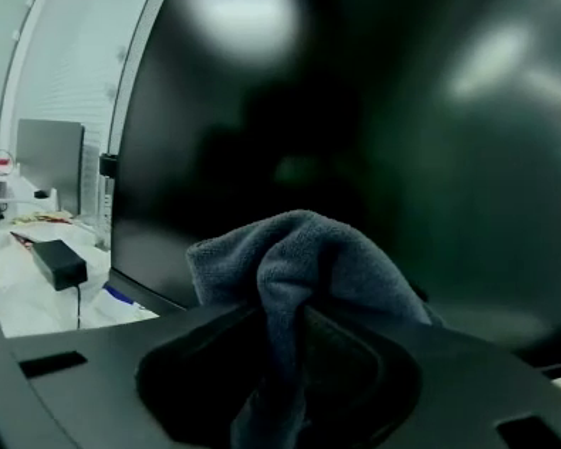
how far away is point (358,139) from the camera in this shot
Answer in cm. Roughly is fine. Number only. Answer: 10
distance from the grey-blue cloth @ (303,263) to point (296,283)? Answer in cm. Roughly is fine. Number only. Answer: 1
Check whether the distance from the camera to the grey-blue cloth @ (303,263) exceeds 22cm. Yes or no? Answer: no
